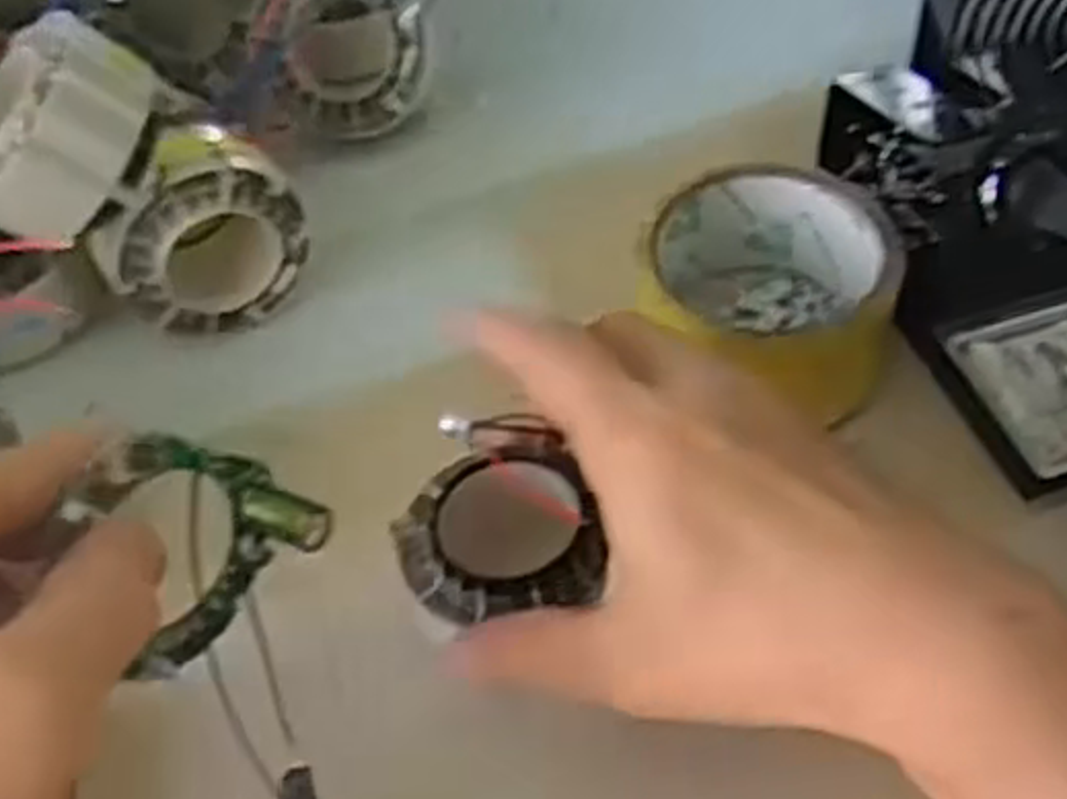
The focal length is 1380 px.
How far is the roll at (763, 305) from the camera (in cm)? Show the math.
Opposite edges: (659, 207), (887, 356)
Actual size: about 9.2 cm
Size in the image = sqrt((887 - 659)^2 + (356 - 207)^2) = 272 px
Depth = focal length * actual size / size in the image = 1380 * 9.2 / 272 = 46.7 cm
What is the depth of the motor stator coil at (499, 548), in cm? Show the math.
Opposite edges: (393, 537), (606, 537)
Actual size: about 6.1 cm
Size in the image = 606 - 393 = 213 px
Depth = focal length * actual size / size in the image = 1380 * 6.1 / 213 = 39.5 cm
